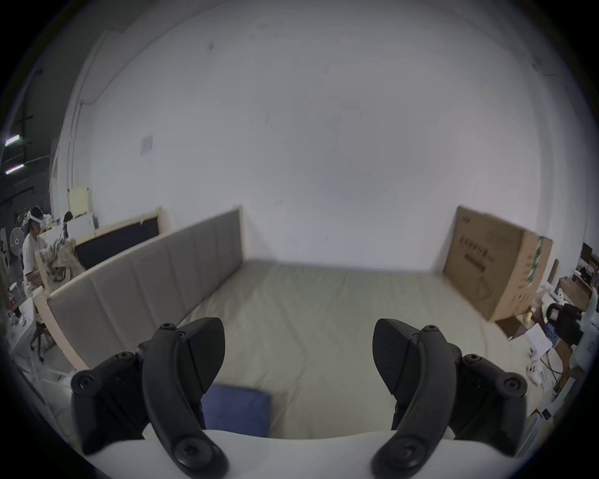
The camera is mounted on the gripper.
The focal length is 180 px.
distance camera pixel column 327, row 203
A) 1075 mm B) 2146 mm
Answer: A)
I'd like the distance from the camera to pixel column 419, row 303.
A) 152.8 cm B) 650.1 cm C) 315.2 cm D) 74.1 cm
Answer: D)
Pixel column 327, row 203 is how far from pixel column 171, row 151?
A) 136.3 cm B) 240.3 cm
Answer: A)
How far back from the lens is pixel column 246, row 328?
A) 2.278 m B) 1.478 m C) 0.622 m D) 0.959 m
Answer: C)
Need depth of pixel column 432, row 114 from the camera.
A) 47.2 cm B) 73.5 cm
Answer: B)
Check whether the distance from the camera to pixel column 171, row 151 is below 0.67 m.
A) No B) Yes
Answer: A)
